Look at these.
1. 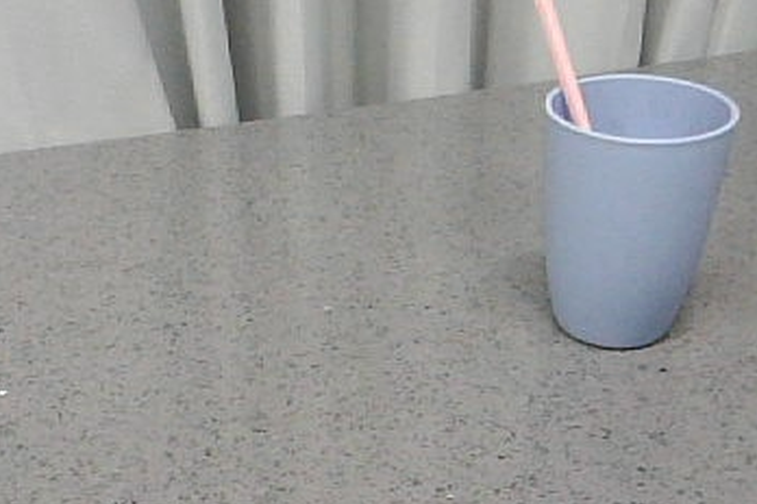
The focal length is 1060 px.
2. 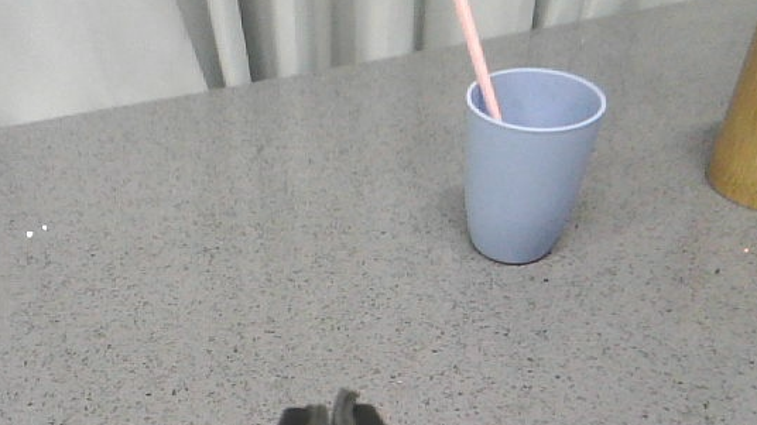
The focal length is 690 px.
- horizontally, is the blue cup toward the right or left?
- right
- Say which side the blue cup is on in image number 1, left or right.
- right
